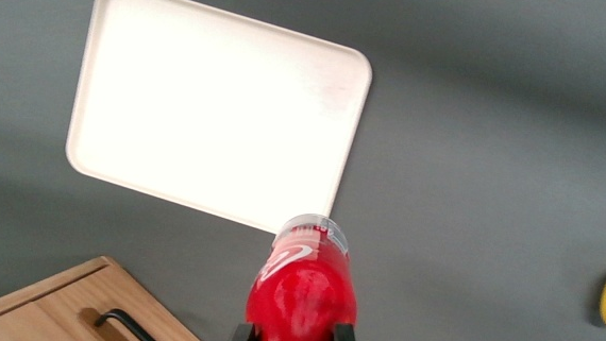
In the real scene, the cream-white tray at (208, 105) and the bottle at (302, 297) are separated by 0.460 m, point to point.
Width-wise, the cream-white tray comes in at 0.269 m.
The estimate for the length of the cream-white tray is 0.386 m.
